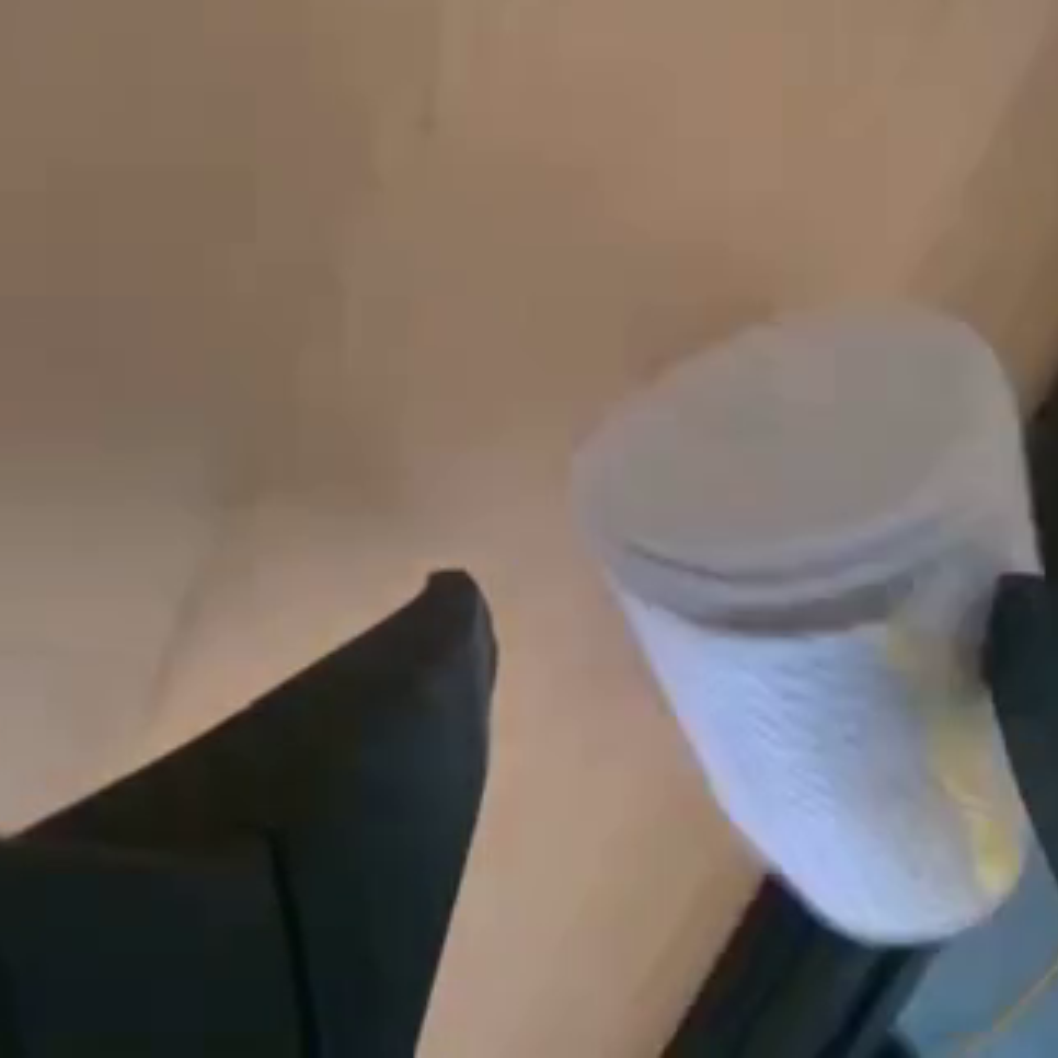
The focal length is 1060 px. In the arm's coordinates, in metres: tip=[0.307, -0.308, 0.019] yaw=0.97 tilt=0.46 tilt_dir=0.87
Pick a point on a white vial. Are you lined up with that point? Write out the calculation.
White vial: pixel (823, 616)
Going straight down, the gripper lands at: (725, 638)
Offset right in the picture ≈ 0.003 m
Offset up in the picture ≈ 0.008 m
Picture right, in the arm's axes = (cos(yaw), sin(yaw)) = (cos(0.97), sin(0.97)) = (0.565, 0.825)
Picture up, in the arm's axes = (-sin(yaw), cos(yaw)) = (-0.825, 0.565)
Move = offset right × picture right + offset up × picture up = 0.003 × (0.565, 0.825) + 0.008 × (-0.825, 0.565) = (-0.005, 0.007) m
New position = tip + move = (0.307, -0.308) + (-0.005, 0.007) = (0.302, -0.301) m
Distance to move = √((-0.005)² + 0.007²) = 0.009 m
Lined up (within 0.02 m)? 0.009 < 0.02, so yes
